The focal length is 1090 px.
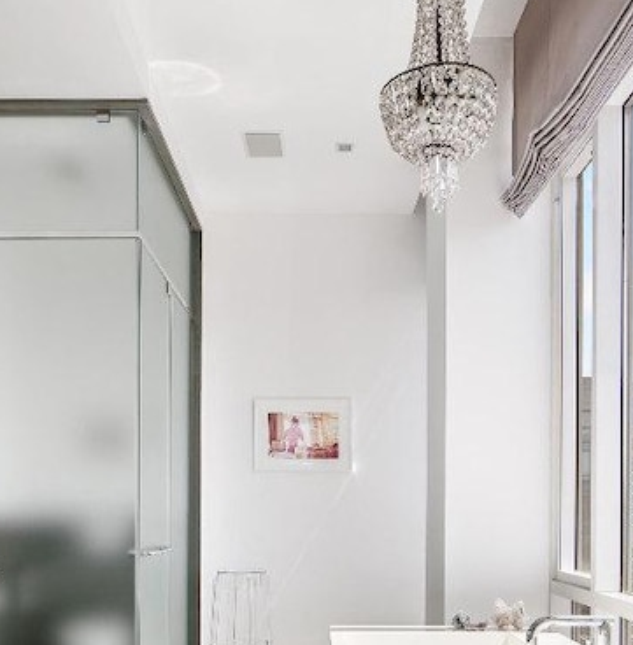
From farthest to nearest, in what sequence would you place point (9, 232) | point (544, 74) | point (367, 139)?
point (367, 139), point (9, 232), point (544, 74)

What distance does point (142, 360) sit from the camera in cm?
447

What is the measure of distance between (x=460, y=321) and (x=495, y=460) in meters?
0.56

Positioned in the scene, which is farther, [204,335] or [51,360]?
[204,335]

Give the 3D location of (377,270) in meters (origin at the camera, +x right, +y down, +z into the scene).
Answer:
(0.36, -0.30, 6.55)

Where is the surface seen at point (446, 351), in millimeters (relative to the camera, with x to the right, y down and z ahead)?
(505, 114, 4265)

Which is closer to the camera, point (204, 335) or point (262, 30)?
point (262, 30)

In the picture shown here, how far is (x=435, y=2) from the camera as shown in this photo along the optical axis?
9.75ft

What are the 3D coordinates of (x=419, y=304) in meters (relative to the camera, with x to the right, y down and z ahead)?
(0.61, -0.11, 6.52)

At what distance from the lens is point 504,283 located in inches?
169

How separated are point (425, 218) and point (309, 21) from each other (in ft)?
8.49

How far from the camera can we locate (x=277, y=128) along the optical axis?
5.08 meters

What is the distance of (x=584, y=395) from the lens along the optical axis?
3.91 m

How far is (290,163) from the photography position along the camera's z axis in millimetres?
5611

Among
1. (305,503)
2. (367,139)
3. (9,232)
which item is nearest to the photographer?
(9,232)

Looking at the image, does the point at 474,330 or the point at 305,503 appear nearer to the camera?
the point at 474,330

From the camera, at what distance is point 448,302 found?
4.27 metres

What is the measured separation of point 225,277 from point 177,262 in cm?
87

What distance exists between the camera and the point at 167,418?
516 cm

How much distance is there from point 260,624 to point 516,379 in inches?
107

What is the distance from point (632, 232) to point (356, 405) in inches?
119

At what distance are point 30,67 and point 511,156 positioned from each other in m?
1.80

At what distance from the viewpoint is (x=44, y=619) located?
4166 mm
